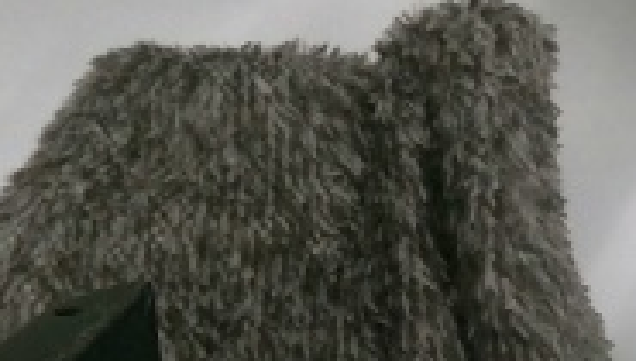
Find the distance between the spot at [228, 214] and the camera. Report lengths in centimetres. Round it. 14 centimetres
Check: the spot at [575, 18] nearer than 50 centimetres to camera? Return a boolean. true
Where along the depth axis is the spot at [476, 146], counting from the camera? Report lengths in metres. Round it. 0.12 metres
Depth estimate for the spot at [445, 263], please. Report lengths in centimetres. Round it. 12 centimetres
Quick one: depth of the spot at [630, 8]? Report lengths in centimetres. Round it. 19 centimetres
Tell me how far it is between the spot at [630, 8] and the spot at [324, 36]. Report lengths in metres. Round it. 0.08 metres
